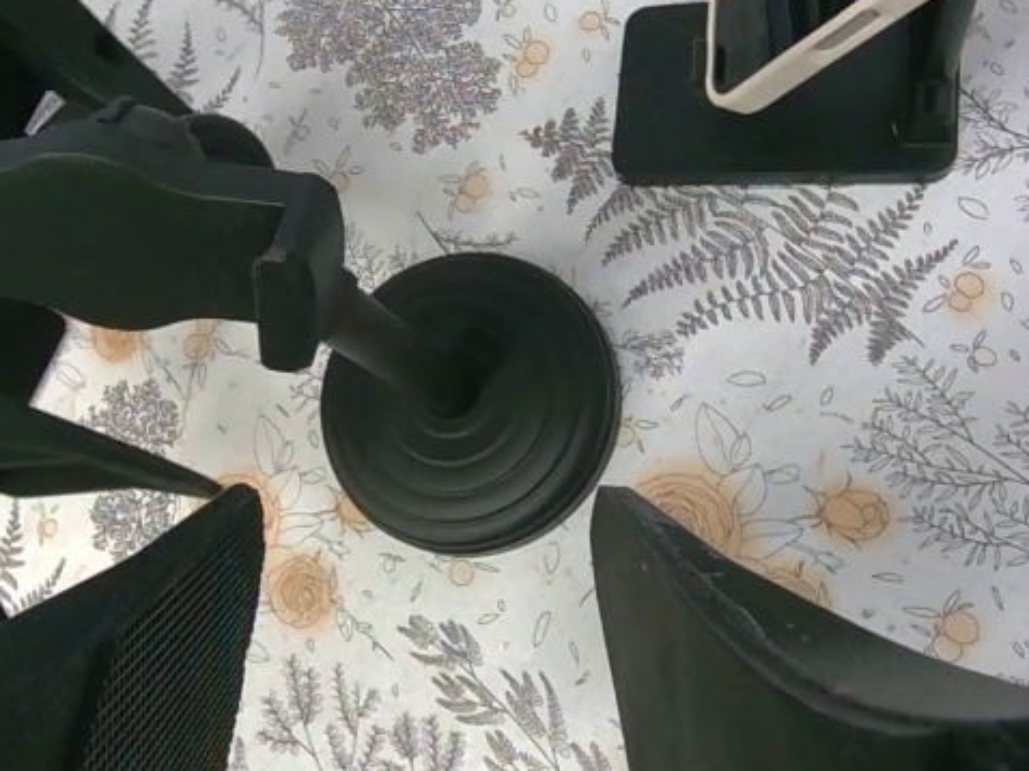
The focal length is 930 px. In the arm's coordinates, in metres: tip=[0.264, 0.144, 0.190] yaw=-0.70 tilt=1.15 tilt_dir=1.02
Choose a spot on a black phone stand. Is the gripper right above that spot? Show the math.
Black phone stand: at (857, 125)
Going straight down, the gripper lands at: (612, 572)
Gap right in the image ≈ 0.093 m
Gap up in the image ≈ 0.147 m
Image right, in the arm's axes = (cos(yaw), sin(yaw)) = (cos(-0.70), sin(-0.70)) = (0.765, -0.644)
Image up, in the arm's axes = (-sin(yaw), cos(yaw)) = (0.644, 0.765)
Move = gap right × image right + gap up × image up = 0.093 × (0.765, -0.644) + 0.147 × (0.644, 0.765) = (0.166, 0.053) m
New position = tip + move = (0.264, 0.144) + (0.166, 0.053) = (0.430, 0.197) m
Length of the move = √(0.166² + 0.053²) = 0.174 m
Lined up (within 0.02 m)? 0.174 ≥ 0.02, so no
